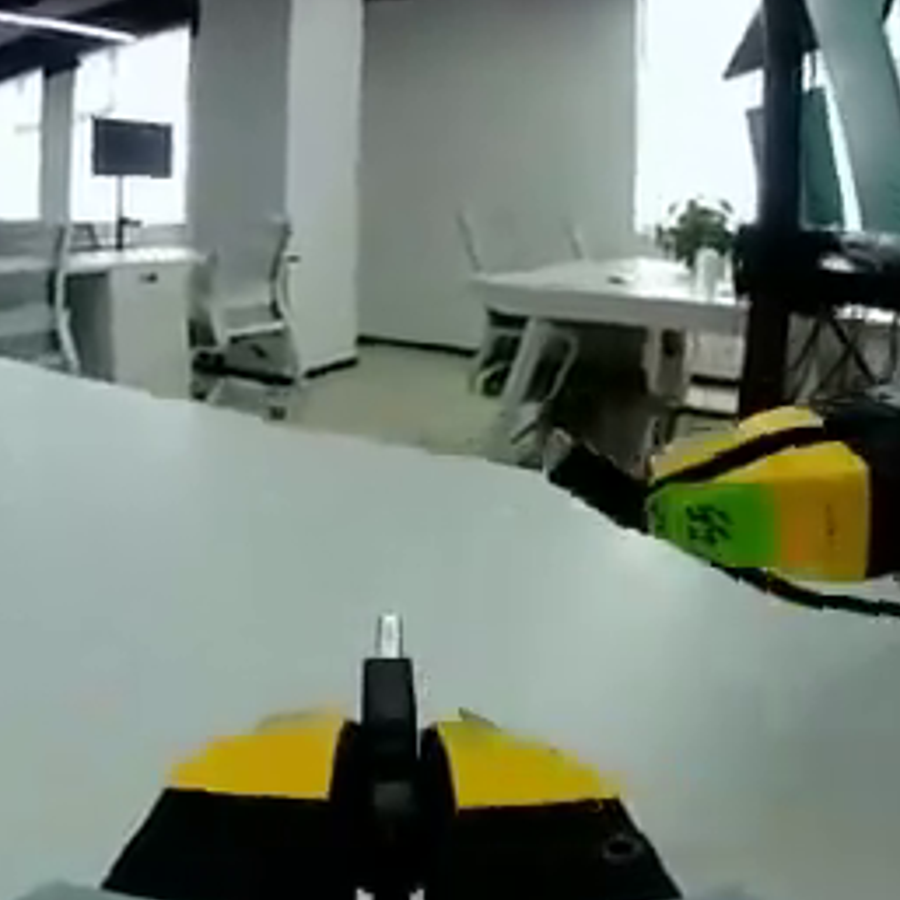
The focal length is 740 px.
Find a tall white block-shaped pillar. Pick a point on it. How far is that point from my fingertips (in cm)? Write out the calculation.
Where the fingertips would meet: at (360, 646), depth: about 12.4 cm
Tall white block-shaped pillar: at (274, 78), depth: about 384.9 cm
Ahead = object depth - fingertip depth = 384.9 - 12.4 = 372.5 cm
Right of the fingertips: about -55.3 cm
Down from the fingertips: about -161.6 cm
Total distance = sqrt(ahead^2 + right^2 + down^2) = sqrt(372.5^2 + (-55.3)^2 + (-161.6)^2) = 409.8 cm
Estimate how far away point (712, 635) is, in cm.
25.3
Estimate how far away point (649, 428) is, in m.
2.441
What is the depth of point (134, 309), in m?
2.695
